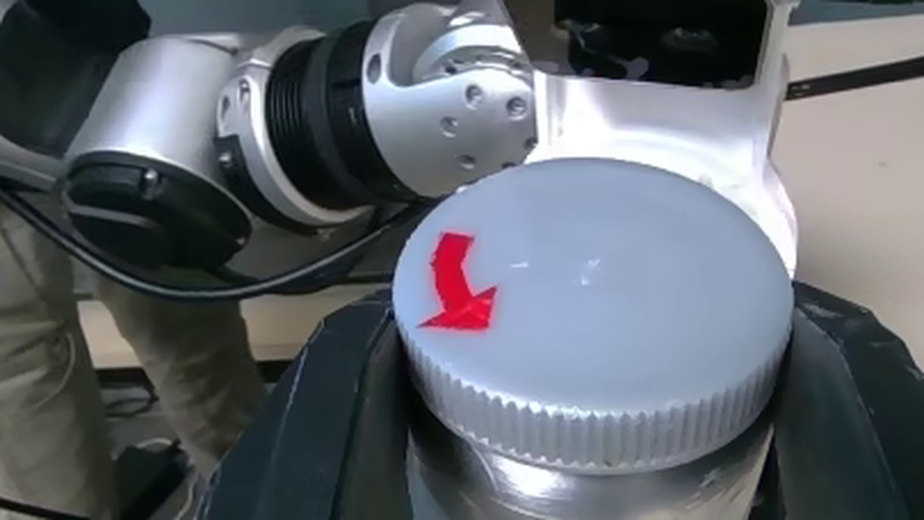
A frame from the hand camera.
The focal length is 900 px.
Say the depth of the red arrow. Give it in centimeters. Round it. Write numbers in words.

Eleven centimetres.

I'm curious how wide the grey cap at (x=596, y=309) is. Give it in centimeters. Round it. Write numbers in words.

Five centimetres.

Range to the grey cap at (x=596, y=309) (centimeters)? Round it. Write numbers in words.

Eleven centimetres.

